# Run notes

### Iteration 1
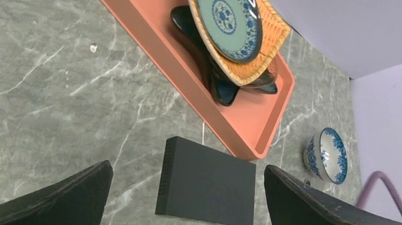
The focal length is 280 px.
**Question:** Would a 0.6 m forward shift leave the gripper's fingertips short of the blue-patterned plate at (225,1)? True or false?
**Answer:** False

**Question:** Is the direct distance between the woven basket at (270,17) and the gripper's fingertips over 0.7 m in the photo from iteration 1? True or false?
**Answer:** False

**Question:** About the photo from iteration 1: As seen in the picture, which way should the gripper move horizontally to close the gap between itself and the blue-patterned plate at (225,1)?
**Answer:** Right


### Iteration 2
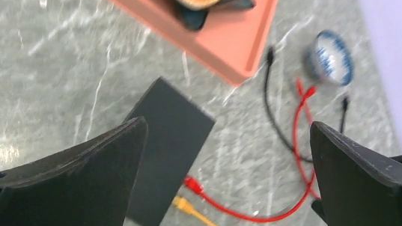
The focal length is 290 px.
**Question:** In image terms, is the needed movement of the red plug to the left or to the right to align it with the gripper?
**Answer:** Right

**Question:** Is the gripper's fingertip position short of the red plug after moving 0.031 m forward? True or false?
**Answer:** True


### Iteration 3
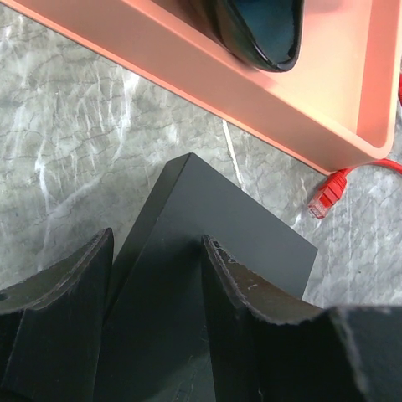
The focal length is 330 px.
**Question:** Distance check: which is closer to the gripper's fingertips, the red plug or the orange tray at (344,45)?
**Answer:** The red plug

